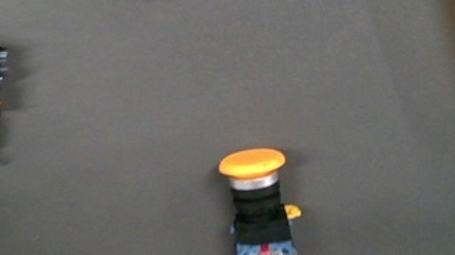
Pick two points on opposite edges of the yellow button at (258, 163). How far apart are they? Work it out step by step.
Actual size: about 3.7 cm
Endpoints: (220, 163), (284, 163)
Size in pixels = 284 - 220 = 64 px
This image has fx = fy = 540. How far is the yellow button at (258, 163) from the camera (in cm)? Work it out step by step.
Distance from the camera = focal length * actual size / size in pixels = 540 * 3.7 / 64 = 31.2 cm
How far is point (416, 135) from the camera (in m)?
0.330
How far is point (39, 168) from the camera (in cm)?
35.3
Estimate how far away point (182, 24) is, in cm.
33.1
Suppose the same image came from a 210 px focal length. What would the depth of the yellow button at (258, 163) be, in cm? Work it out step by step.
Distance from the camera = focal length * actual size / size in pixels = 210 * 3.7 / 64 = 12.1 cm
